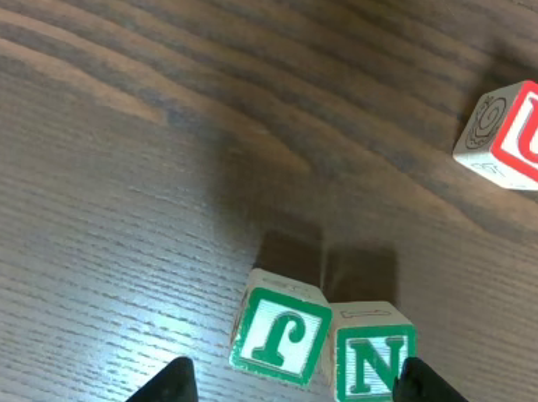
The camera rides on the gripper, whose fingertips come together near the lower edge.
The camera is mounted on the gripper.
> If the gripper were to line up with the block at x=527, y=130, would it shift left or right?
Right
> gripper axis vs the cube at x=284, y=316: inside 0.04 m?
Yes
> Along the approach axis only, how far from the fingertips to the cube at x=284, y=316? (in m)
0.056 m
> With 0.06 m more along my pointing direction, would I still be short of the block at x=527, y=130?
Yes
